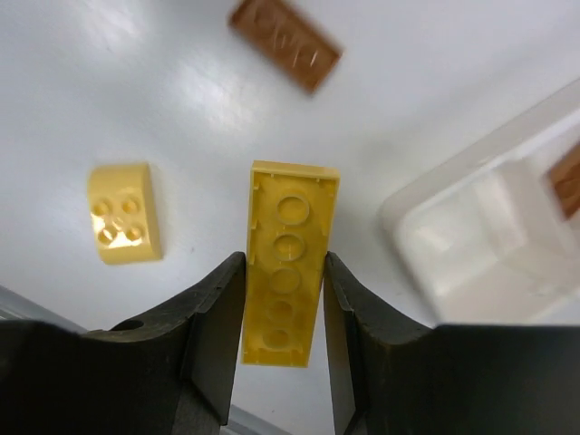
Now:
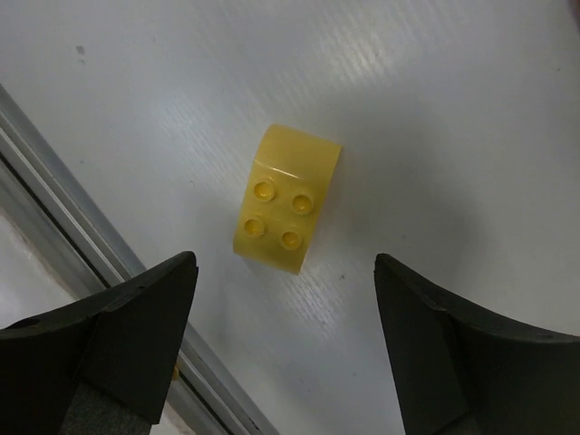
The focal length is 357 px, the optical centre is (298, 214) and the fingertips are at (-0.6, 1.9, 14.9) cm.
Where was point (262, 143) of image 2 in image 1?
[88, 180]
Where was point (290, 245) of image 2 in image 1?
[136, 237]
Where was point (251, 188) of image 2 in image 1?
[93, 211]
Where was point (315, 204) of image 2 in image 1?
[139, 202]
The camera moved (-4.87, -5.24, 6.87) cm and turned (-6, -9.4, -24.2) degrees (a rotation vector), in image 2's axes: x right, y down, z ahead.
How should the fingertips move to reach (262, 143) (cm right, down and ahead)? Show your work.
In image 1: (88, 180)
Lens distortion: small
Corrected for the turn = (88, 180) rotated by (6, 9.4, 24.2) degrees = (192, 79)
Disparity in x = 192 - 262 = -70 px
Pixels from centre = 192 - 298 = -106 px
Depth = (focal length × move right - pixels from centre × move ahead) / disparity = (357 × (-4.87) - (-106) × 6.87) / (-70) = (-1738.59 - (-728.22)) / (-70) = -1010.37 / (-70) = 14.4 cm
Right of the camera = (x - centre x) × depth / focal length = (262 - 298) × 14.4 / 357 = -1.5 cm
Down from the camera = (y - centre y) × depth / focal length = (143 - 214) × 14.4 / 357 = -2.9 cm
Offset = (right, down, depth) - fingertips = (-1.5, -2.9, 14.4) - (-0.6, 1.9, 14.9) = (-0.9, -4.8, -0.5) cm
Between the fingers? no
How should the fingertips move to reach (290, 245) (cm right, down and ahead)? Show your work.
In image 1: (136, 237)
Lens distortion: small
Corrected for the turn = (136, 237) rotated by (6, 9.4, 24.2) degrees = (212, 147)
Disparity in y = 147 - 245 = -98 px
Pixels from centre = 147 - 214 = -67 px
Depth = (focal length × move down - pixels from centre × move ahead) / disparity = (357 × (-5.24) - (-67) × 6.87) / (-98) = (-1870.68 - (-460.29)) / (-98) = -1410.39 / (-98) = 14.4 cm
Right of the camera = (x - centre x) × depth / focal length = (290 - 298) × 14.4 / 357 = -0.3 cm
Down from the camera = (y - centre y) × depth / focal length = (245 - 214) × 14.4 / 357 = 1.3 cm
Offset = (right, down, depth) - fingertips = (-0.3, 1.3, 14.4) - (-0.6, 1.9, 14.9) = (0.3, -0.6, -0.5) cm
Between the fingers? yes
